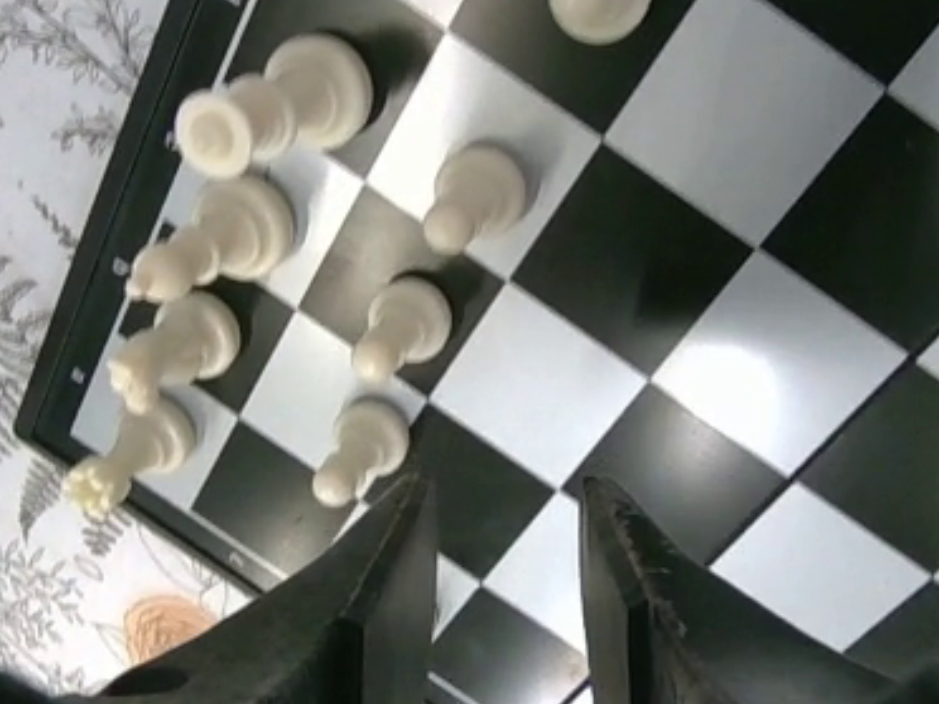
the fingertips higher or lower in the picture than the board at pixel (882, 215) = lower
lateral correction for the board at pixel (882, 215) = right: 6 cm
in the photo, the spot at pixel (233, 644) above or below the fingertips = below
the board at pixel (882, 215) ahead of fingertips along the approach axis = 4 cm
